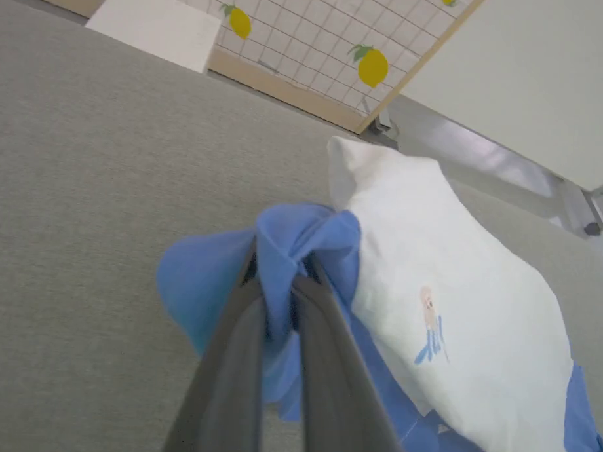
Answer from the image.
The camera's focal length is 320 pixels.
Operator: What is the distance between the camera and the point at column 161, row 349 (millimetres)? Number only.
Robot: 185
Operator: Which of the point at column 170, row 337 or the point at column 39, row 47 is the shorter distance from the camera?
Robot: point at column 170, row 337
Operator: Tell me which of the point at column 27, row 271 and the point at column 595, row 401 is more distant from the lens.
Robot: point at column 595, row 401
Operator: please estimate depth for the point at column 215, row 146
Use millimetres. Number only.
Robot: 270
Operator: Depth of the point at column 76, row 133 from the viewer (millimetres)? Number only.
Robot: 216
